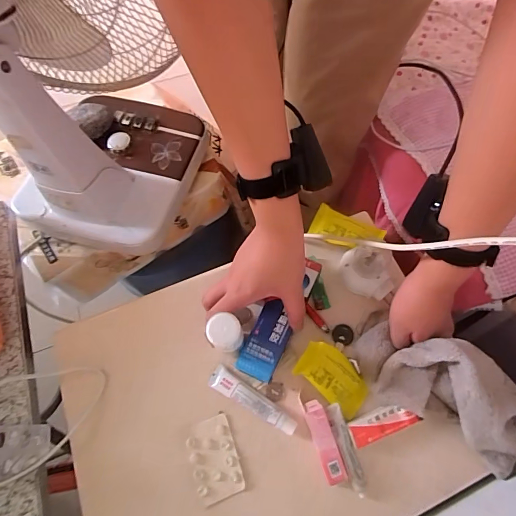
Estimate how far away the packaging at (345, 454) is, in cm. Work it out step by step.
Edges: (332, 404), (363, 496)
Actual span ≈ 11.0 cm
Apparent span = √((363 - 332)² + (496 - 404)²) = 97 px
Focal length ≈ 370 px
Depth = focal length · actual span / apparent span = 370 · 11.0 / 97 = 42.0 cm
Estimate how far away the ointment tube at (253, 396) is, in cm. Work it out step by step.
Edges: (211, 374), (296, 427)
Actual span ≈ 11.9 cm
Apparent span = √((296 - 211)² + (427 - 374)²) = 100 px
Depth = focal length · actual span / apparent span = 370 · 11.9 / 100 = 44.0 cm
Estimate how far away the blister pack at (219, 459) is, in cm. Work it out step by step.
Edges: (201, 421), (225, 499)
Actual span ≈ 9.3 cm
Apparent span = √((225 - 201)² + (499 - 421)²) = 82 px
Depth = focal length · actual span / apparent span = 370 · 9.3 / 82 = 42.0 cm
